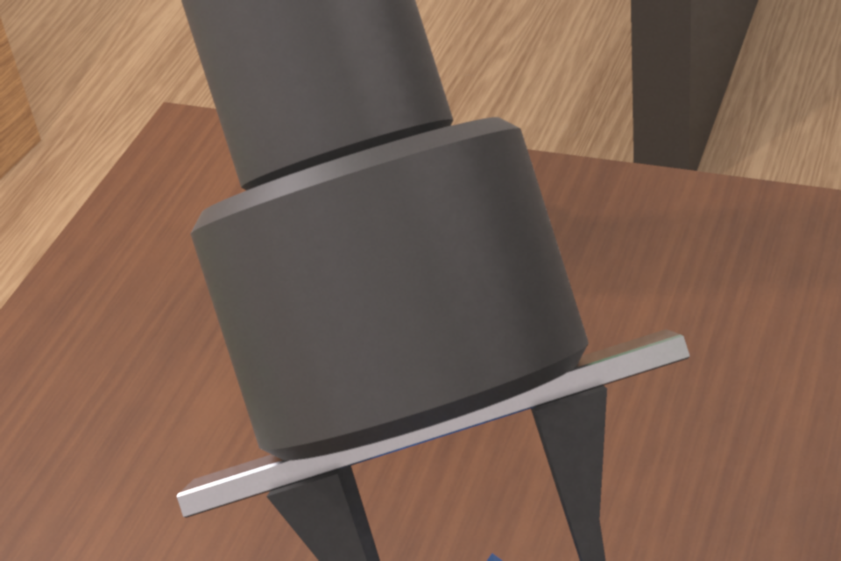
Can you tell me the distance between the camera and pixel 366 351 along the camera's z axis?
1.099ft

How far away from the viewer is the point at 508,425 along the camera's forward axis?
2.479ft

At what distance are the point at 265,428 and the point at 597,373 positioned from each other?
7.8cm

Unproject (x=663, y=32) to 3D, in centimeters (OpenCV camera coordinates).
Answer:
(29.2, -29.7, 186.9)

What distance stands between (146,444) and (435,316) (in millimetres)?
464

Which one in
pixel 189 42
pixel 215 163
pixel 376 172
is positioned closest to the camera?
pixel 376 172

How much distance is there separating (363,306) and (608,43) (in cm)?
202.3

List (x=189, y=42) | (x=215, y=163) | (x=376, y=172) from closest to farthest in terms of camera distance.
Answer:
(x=376, y=172)
(x=215, y=163)
(x=189, y=42)

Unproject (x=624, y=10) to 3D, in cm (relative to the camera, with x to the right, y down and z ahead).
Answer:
(31.0, -41.2, 236.8)

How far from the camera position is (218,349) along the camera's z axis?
0.82 meters

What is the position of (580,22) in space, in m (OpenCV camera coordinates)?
(0.242, -0.391, 2.356)

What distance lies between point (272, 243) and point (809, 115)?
1.88 metres

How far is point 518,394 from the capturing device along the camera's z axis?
1.130 ft

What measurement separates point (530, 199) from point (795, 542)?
381 millimetres

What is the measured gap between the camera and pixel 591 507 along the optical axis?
0.36 meters

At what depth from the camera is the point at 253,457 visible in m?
0.76

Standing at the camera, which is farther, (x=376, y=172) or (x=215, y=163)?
(x=215, y=163)

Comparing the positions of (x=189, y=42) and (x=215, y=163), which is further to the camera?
(x=189, y=42)

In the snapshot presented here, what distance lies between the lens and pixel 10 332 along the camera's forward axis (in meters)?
0.84

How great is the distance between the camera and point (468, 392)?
0.34 m

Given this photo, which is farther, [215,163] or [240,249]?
[215,163]

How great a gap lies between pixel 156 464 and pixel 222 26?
44.1cm

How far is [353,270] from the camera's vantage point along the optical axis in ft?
1.10
